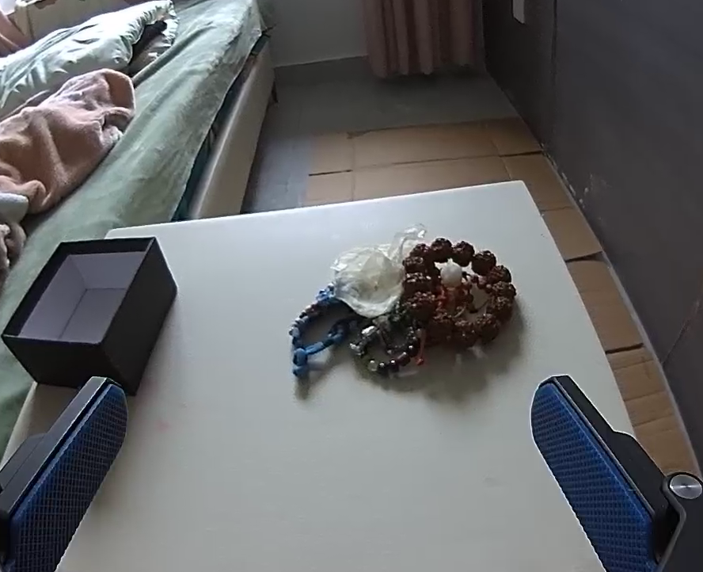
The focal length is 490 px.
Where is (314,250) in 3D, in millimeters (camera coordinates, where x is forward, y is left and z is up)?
(424, 32, 31)

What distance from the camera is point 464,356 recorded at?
32.4cm

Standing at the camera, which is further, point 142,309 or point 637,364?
point 637,364

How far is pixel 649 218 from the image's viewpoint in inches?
30.00

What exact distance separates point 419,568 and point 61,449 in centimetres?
21.1

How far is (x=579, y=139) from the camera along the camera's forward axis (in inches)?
40.32

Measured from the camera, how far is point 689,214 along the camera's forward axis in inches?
24.75

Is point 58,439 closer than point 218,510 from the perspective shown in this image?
Yes

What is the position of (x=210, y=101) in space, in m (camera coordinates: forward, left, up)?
(0.914, 0.286, 0.373)

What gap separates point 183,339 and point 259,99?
1165mm

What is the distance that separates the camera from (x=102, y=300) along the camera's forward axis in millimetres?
400

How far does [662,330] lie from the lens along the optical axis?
2.463 feet

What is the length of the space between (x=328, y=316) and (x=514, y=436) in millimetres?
162

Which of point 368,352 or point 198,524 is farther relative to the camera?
point 368,352

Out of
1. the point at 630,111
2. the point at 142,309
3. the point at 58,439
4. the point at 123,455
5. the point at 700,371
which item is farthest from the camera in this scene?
the point at 630,111

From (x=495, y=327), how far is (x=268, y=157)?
1.262m

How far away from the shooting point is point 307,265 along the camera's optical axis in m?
0.412

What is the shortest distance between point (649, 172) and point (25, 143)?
101.0cm

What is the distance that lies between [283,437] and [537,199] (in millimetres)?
1024

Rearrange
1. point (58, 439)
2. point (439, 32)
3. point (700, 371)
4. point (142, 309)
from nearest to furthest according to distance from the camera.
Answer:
point (58, 439), point (142, 309), point (700, 371), point (439, 32)

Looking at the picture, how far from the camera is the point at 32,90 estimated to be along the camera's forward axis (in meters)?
0.794

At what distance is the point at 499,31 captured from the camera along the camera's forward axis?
1452 mm

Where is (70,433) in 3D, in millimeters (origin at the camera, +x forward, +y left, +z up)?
(82, 55, -31)
